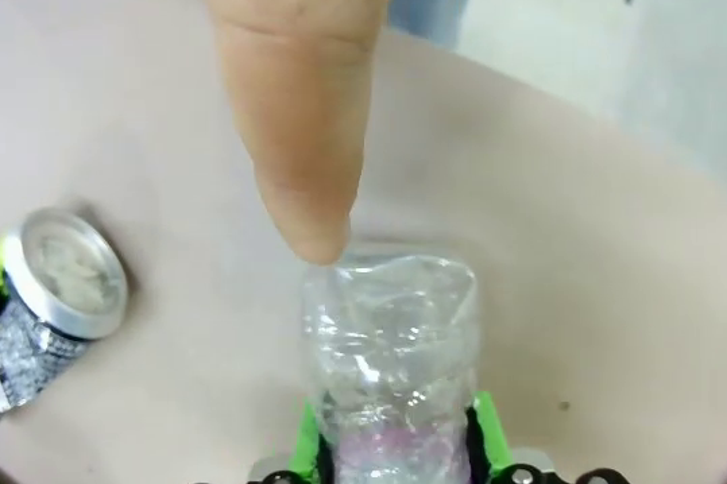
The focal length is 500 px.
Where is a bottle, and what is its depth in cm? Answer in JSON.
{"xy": [393, 326], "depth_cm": 12.8}
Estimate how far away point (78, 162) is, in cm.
16.6
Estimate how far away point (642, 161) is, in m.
0.145
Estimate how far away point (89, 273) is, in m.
0.150
